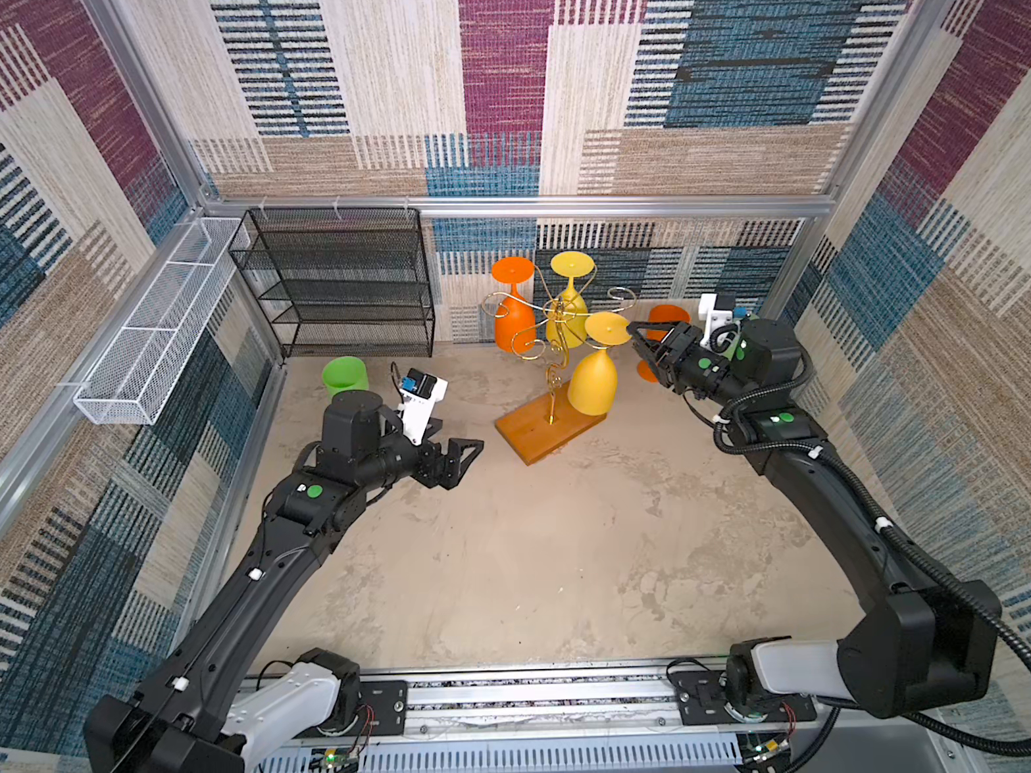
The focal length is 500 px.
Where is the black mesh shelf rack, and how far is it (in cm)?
(333, 282), 113.0 cm
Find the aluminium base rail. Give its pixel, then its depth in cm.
(604, 722), 73.9 cm
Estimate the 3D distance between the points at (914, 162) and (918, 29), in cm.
19.0
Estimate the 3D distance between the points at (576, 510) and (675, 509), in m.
0.193
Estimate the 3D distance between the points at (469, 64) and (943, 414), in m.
0.908
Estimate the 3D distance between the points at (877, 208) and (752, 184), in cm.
21.4
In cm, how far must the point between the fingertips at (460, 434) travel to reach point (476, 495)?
27.9
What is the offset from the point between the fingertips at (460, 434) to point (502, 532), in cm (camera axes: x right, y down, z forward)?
6.4, 20.0, 19.9
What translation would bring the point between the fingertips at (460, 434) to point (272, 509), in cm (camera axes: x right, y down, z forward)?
-17.4, 5.7, -23.1
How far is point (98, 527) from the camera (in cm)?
70.5
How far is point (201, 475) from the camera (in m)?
0.941
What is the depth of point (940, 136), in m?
0.753
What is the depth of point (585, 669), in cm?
80.1
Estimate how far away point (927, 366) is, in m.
0.782
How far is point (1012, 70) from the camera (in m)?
0.644
